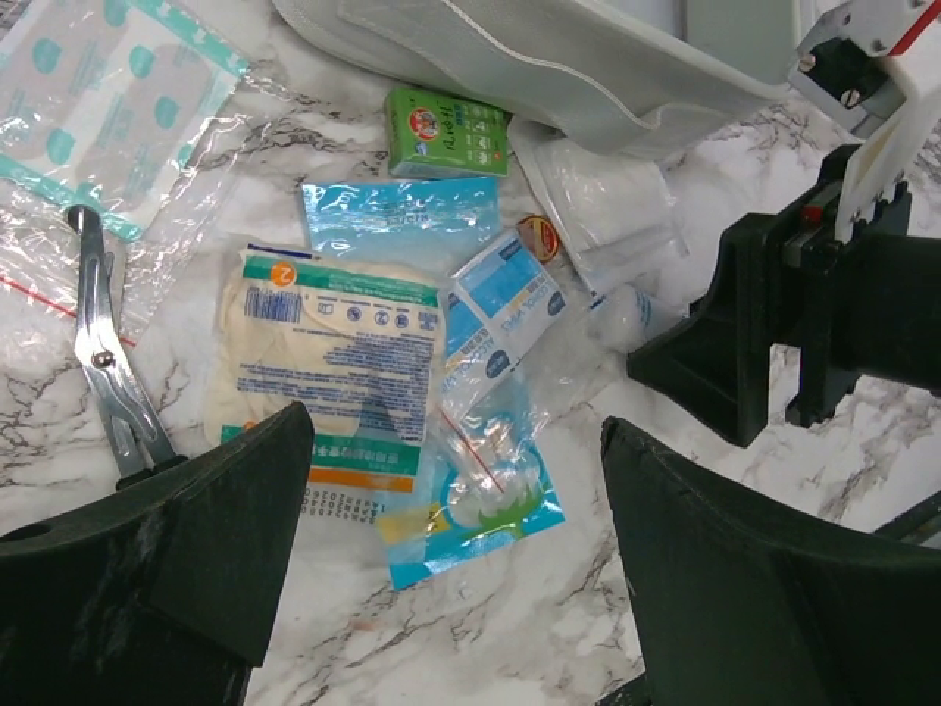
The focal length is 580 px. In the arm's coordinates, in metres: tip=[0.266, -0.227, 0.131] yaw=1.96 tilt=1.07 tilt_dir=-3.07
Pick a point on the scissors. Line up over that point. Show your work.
Scissors: pixel (136, 433)
Where the gripper would land: (335, 429)
Gap right in the image ≈ -0.072 m
Gap up in the image ≈ -0.001 m
Image right, in the arm's axes = (cos(yaw), sin(yaw)) = (cos(1.96), sin(1.96)) = (-0.379, 0.925)
Image up, in the arm's axes = (-sin(yaw), cos(yaw)) = (-0.925, -0.379)
Move = gap right · image right + gap up · image up = -0.072 · (-0.379, 0.925) + (-0.001) · (-0.925, -0.379) = (0.028, -0.066) m
Goal = tip + move = (0.266, -0.227) + (0.028, -0.066) = (0.294, -0.293) m
Distance to move = √(0.028² + (-0.066)²) = 0.072 m
Lined up before moving (within 0.02 m)? 0.072 ≥ 0.02, so no
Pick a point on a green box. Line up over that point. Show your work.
Green box: pixel (443, 136)
Where the gripper would land: (335, 429)
Gap right in the image ≈ 0.044 m
Gap up in the image ≈ 0.133 m
Image right, in the arm's axes = (cos(yaw), sin(yaw)) = (cos(1.96), sin(1.96)) = (-0.379, 0.925)
Image up, in the arm's axes = (-sin(yaw), cos(yaw)) = (-0.925, -0.379)
Move = gap right · image right + gap up · image up = 0.044 · (-0.379, 0.925) + 0.133 · (-0.925, -0.379) = (-0.140, -0.010) m
Goal = tip + move = (0.266, -0.227) + (-0.140, -0.010) = (0.126, -0.237) m
Distance to move = √((-0.140)² + (-0.010)²) = 0.140 m
Lined up before moving (within 0.02 m)? 0.140 ≥ 0.02, so no
